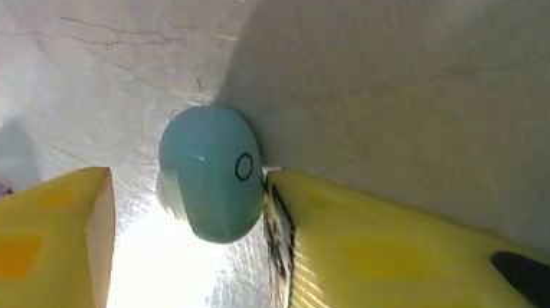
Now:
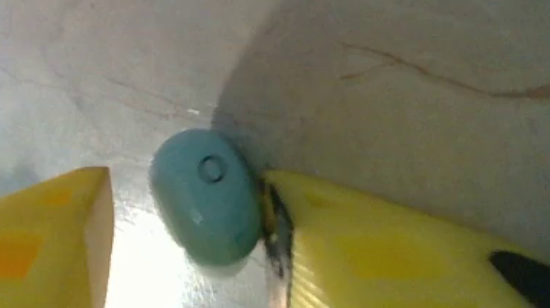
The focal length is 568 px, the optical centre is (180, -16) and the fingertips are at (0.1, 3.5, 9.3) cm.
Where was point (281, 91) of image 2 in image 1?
[197, 0]
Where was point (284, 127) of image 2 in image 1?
[205, 36]
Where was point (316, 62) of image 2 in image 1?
out of view
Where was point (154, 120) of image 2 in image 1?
[102, 50]
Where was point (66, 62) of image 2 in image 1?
[25, 7]
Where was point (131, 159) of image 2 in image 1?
[91, 94]
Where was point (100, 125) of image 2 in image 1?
[61, 65]
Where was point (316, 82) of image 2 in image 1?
out of view
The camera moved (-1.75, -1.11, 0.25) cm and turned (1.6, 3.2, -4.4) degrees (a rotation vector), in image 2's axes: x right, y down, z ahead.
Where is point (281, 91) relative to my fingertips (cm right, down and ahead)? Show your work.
Match in image 1: (197, 0)
Lens distortion: small
Corrected for the turn = (197, 0) rotated by (-1.6, -3.2, 4.4) degrees = (163, 16)
Shift in x = 163 - 281 = -118 px
Pixels from centre = 163 - 180 = -17 px
Depth = (focal length * move right - pixels from centre * move ahead) / shift = (568 * (-1.75) - (-17) * 0.25) / (-118) = (-994 - (-4.25)) / (-118) = -989.75 / (-118) = 8.4 cm
Right of the camera = (x - centre x) * depth / focal length = (281 - 180) * 8.4 / 568 = 1.5 cm
Down from the camera = (y - centre y) * depth / focal length = (91 - (-16)) * 8.4 / 568 = 1.6 cm
Offset = (right, down, depth) - fingertips = (1.5, 1.6, 8.4) - (0.1, 3.5, 9.3) = (1.4, -1.9, -0.9) cm
Between the fingers? no
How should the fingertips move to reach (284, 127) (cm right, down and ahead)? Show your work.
Match in image 1: (205, 36)
Lens distortion: small
Corrected for the turn = (205, 36) rotated by (-1.6, -3.2, 4.4) degrees = (169, 53)
Shift in x = 169 - 284 = -115 px
Pixels from centre = 169 - 180 = -11 px
Depth = (focal length * move right - pixels from centre * move ahead) / shift = (568 * (-1.75) - (-11) * 0.25) / (-115) = (-994 - (-2.75)) / (-115) = -991.25 / (-115) = 8.6 cm
Right of the camera = (x - centre x) * depth / focal length = (284 - 180) * 8.6 / 568 = 1.6 cm
Down from the camera = (y - centre y) * depth / focal length = (127 - (-16)) * 8.6 / 568 = 2.2 cm
Offset = (right, down, depth) - fingertips = (1.6, 2.2, 8.6) - (0.1, 3.5, 9.3) = (1.5, -1.3, -0.7) cm
Between the fingers? maybe
